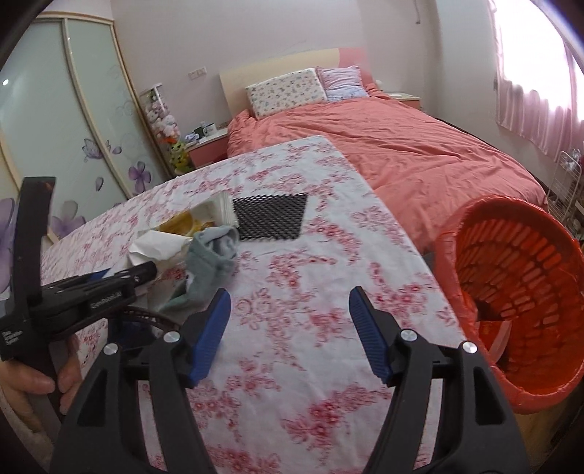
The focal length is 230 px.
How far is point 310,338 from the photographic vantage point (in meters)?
0.15

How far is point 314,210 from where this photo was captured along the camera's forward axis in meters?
0.25

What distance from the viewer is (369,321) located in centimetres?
8.7

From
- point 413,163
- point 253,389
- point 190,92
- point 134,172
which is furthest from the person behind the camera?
point 190,92

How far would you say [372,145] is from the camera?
37.68 inches

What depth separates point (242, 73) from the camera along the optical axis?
1637 millimetres

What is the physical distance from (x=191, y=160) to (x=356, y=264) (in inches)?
88.33

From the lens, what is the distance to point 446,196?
1.866 feet

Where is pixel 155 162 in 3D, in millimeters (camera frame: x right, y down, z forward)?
(-1393, -787, 1921)

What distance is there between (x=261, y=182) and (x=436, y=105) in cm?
319.2

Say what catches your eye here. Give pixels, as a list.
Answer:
- orange basket (511, 292)

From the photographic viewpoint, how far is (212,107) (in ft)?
6.10

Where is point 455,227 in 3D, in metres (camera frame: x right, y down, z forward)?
(0.174, -0.011, 0.190)

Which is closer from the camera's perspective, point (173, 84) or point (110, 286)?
point (110, 286)

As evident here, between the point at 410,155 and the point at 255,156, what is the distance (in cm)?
73.5

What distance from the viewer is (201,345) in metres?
0.08

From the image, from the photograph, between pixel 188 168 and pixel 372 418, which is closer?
pixel 372 418

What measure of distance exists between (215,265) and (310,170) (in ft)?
0.68
